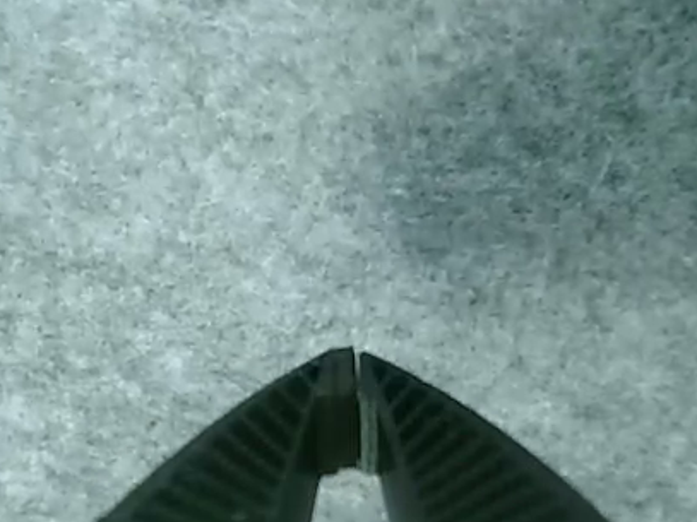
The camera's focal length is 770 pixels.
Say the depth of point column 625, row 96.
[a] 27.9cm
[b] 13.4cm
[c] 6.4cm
[b]
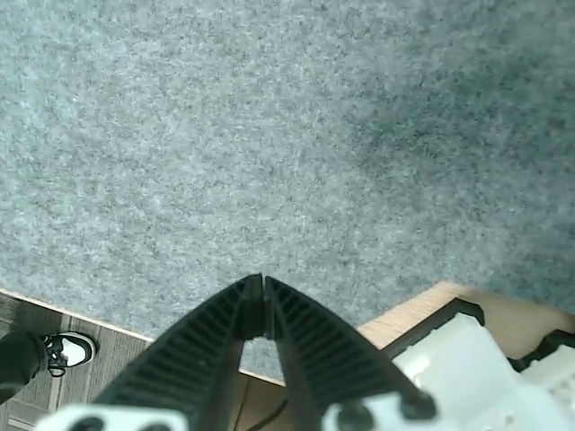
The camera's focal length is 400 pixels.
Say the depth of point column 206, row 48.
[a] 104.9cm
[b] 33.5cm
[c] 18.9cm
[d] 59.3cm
[c]
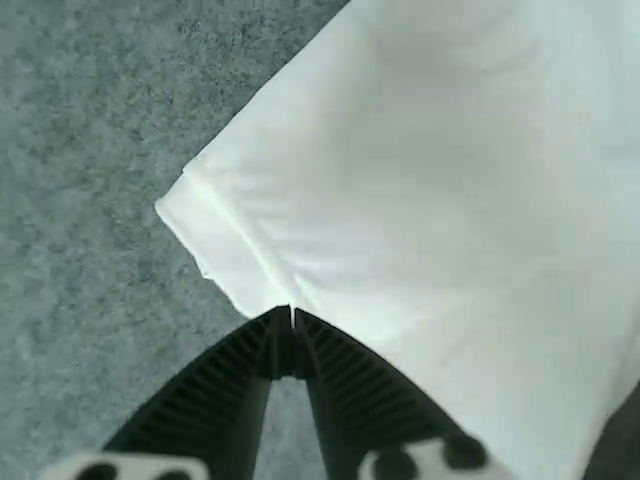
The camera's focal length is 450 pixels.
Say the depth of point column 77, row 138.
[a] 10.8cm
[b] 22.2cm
[b]
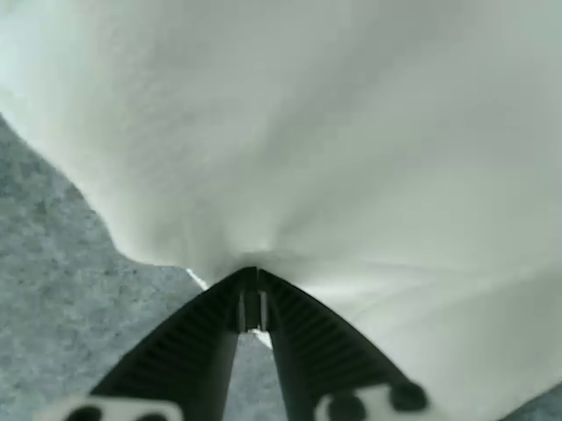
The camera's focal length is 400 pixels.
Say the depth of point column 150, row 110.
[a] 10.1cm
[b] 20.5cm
[a]
